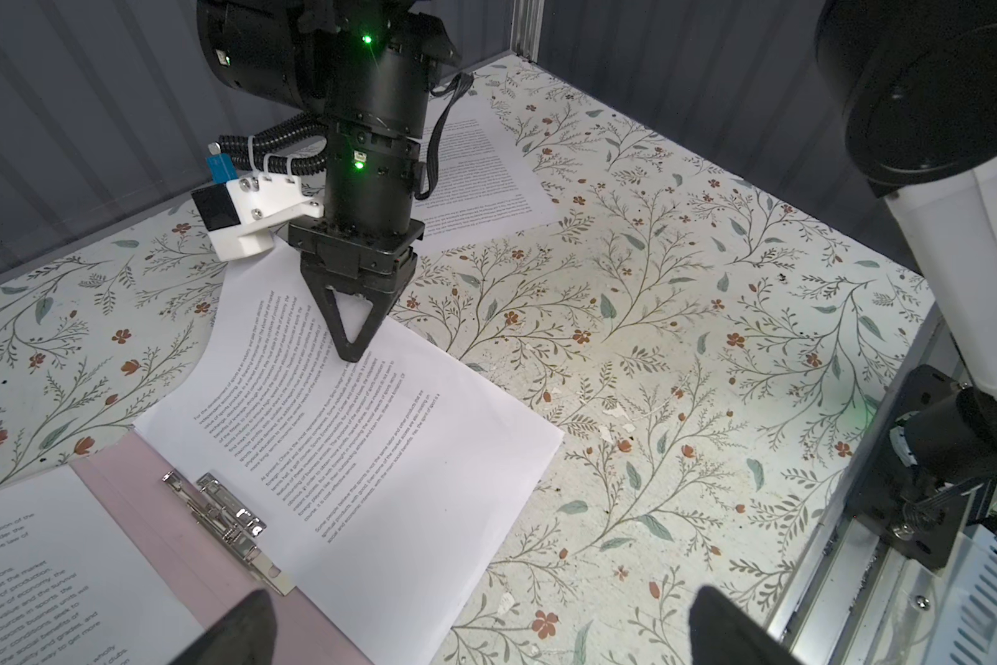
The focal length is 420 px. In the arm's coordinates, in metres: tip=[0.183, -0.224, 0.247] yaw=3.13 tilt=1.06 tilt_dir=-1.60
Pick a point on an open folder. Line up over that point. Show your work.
Open folder: pixel (142, 491)
Where the gripper would land: (469, 655)
Offset right in the image: about -0.259 m
Offset up in the image: about 0.106 m
Image right, in the arm's axes = (cos(yaw), sin(yaw)) = (cos(3.13), sin(3.13)) = (-1.000, 0.012)
Image up, in the arm's axes = (-sin(yaw), cos(yaw)) = (-0.012, -1.000)
Move = offset right * image right + offset up * image up = -0.259 * (-1.000, 0.012) + 0.106 * (-0.012, -1.000) = (0.258, -0.109) m
Target = tip + move = (0.183, -0.224) + (0.258, -0.109) = (0.441, -0.333) m
Distance to move = sqrt(0.258^2 + (-0.109)^2) = 0.280 m
Lined up before the move (within 0.02 m)? 0.280 >= 0.02, so no
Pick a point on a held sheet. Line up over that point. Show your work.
Held sheet: pixel (375, 464)
Where the gripper would land: (469, 655)
Offset right in the image: about -0.079 m
Offset up in the image: about 0.128 m
Image right, in the arm's axes = (cos(yaw), sin(yaw)) = (cos(3.13), sin(3.13)) = (-1.000, 0.012)
Image up, in the arm's axes = (-sin(yaw), cos(yaw)) = (-0.012, -1.000)
Move = offset right * image right + offset up * image up = -0.079 * (-1.000, 0.012) + 0.128 * (-0.012, -1.000) = (0.077, -0.129) m
Target = tip + move = (0.183, -0.224) + (0.077, -0.129) = (0.260, -0.353) m
Distance to move = sqrt(0.077^2 + (-0.129)^2) = 0.150 m
Lined up before the move (within 0.02 m)? 0.150 >= 0.02, so no
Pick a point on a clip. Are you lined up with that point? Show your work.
Clip: pixel (226, 516)
Where the gripper would land: (469, 655)
Offset right in the image: about -0.188 m
Offset up in the image: about 0.088 m
Image right, in the arm's axes = (cos(yaw), sin(yaw)) = (cos(3.13), sin(3.13)) = (-1.000, 0.012)
Image up, in the arm's axes = (-sin(yaw), cos(yaw)) = (-0.012, -1.000)
Move = offset right * image right + offset up * image up = -0.188 * (-1.000, 0.012) + 0.088 * (-0.012, -1.000) = (0.187, -0.090) m
Target = tip + move = (0.183, -0.224) + (0.187, -0.090) = (0.370, -0.314) m
Distance to move = sqrt(0.187^2 + (-0.090)^2) = 0.208 m
Lined up (within 0.02 m)? 0.208 >= 0.02, so no
